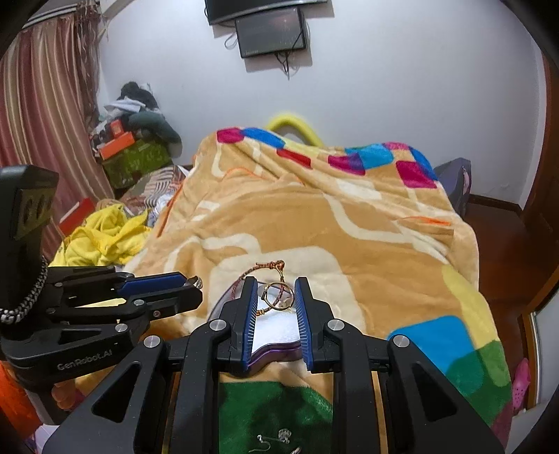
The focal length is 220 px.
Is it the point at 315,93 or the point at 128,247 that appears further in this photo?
the point at 315,93

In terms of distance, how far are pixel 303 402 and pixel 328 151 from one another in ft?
2.40

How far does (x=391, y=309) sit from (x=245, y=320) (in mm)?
185

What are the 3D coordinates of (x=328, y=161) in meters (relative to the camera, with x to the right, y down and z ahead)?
(0.178, -0.224, 0.652)

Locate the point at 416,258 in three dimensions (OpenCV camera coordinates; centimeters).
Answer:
(19.4, 3.6, 24.3)

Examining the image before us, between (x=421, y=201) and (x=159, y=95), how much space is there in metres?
1.87

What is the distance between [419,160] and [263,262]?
56.8 centimetres

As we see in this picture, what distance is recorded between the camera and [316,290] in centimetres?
23.7

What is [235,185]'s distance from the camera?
499mm

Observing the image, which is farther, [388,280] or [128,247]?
[128,247]

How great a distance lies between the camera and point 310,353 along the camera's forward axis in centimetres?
7.0

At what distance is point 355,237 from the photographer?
278 mm

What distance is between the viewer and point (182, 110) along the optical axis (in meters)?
1.39

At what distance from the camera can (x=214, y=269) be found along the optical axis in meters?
0.28

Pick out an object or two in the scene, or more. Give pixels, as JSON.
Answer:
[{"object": "gold ring", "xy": [278, 296]}]

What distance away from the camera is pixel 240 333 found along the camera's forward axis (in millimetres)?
76

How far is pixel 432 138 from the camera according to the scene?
39.70 inches

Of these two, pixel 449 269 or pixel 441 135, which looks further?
pixel 441 135
